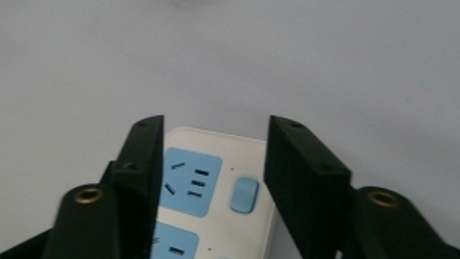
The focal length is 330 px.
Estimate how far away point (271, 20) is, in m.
0.25
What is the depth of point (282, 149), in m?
0.09
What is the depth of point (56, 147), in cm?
25.0
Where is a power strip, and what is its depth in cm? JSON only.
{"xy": [217, 212], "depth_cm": 16.5}
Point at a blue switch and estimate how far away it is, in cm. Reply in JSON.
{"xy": [245, 187], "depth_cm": 16.7}
